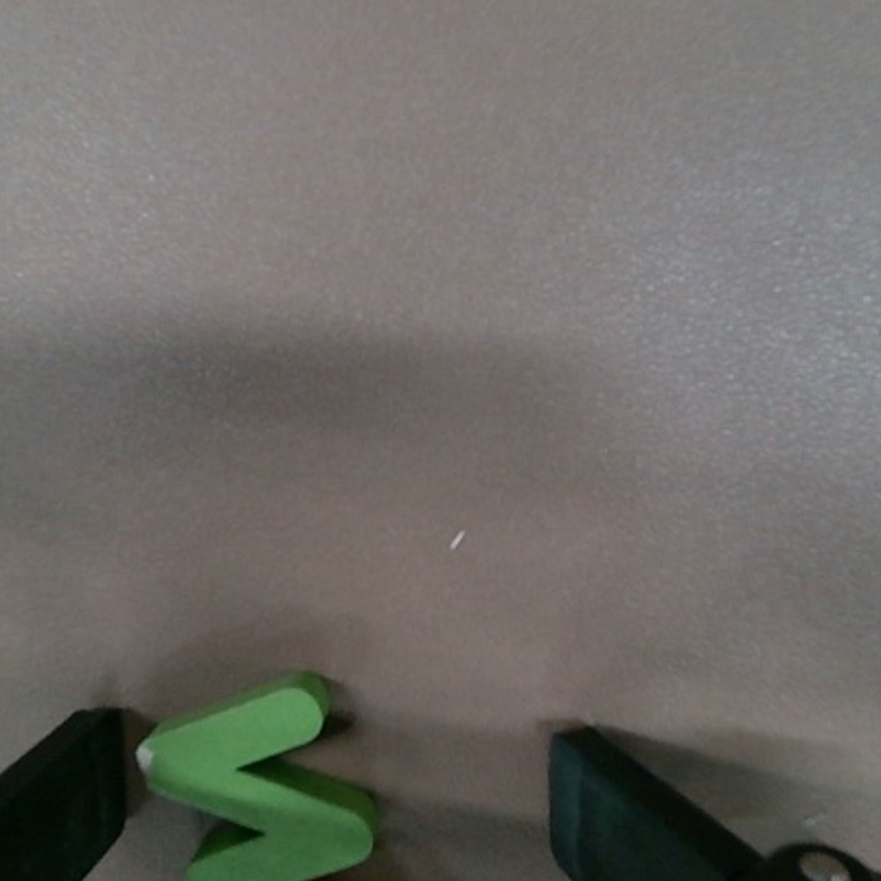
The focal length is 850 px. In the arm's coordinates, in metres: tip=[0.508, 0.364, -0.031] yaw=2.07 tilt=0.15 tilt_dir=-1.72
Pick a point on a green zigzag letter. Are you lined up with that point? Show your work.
Green zigzag letter: at (305, 822)
Going straight down, the gripper lands at: (345, 708)
Offset right in the image ≈ 0.000 m
Offset up in the image ≈ -0.004 m
Image right, in the arm's axes = (cos(yaw), sin(yaw)) = (cos(2.07), sin(2.07)) = (-0.479, 0.878)
Image up, in the arm's axes = (-sin(yaw), cos(yaw)) = (-0.878, -0.479)
Move = offset right * image right + offset up * image up = 0.000 * (-0.479, 0.878) + (-0.004) * (-0.878, -0.479) = (0.004, 0.002) m
Goal = tip + move = (0.508, 0.364) + (0.004, 0.002) = (0.512, 0.366) m
Distance to move = sqrt(0.004^2 + 0.002^2) = 0.004 m
Lined up (within 0.02 m)? 0.004 < 0.02, so yes
